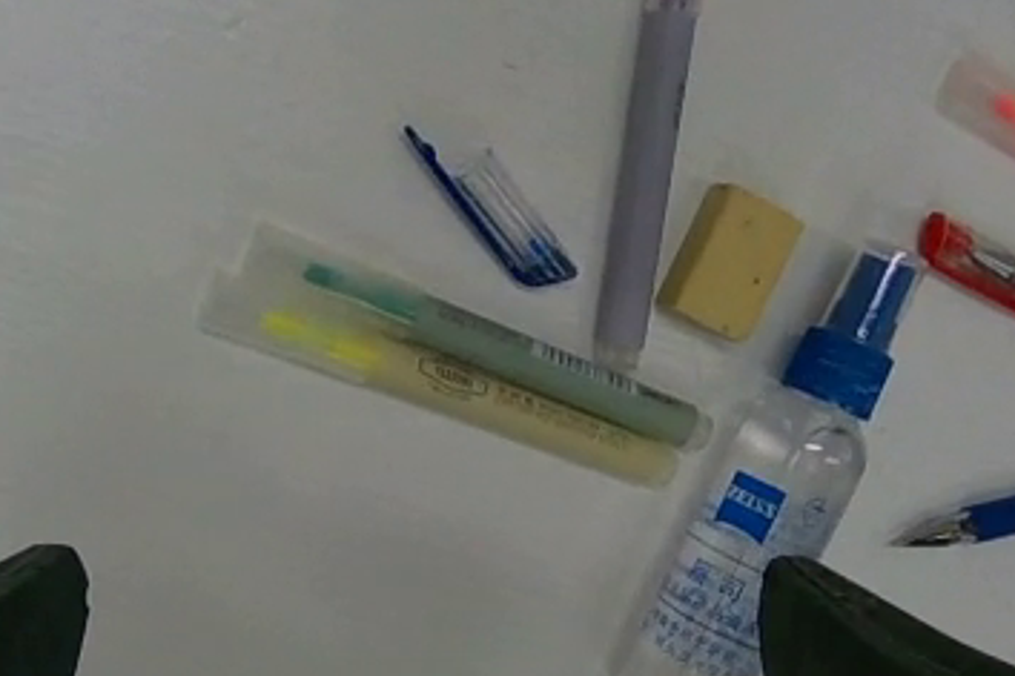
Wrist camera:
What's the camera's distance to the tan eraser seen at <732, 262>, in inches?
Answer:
10.2 inches
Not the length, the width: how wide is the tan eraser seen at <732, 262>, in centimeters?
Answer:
2.4 centimeters
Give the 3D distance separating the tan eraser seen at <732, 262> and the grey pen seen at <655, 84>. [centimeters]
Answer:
4.4 centimeters
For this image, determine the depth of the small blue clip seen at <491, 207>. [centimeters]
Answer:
25.1 centimeters
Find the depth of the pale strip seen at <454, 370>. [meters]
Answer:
0.255 meters
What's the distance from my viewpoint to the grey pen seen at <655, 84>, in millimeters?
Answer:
252 millimeters
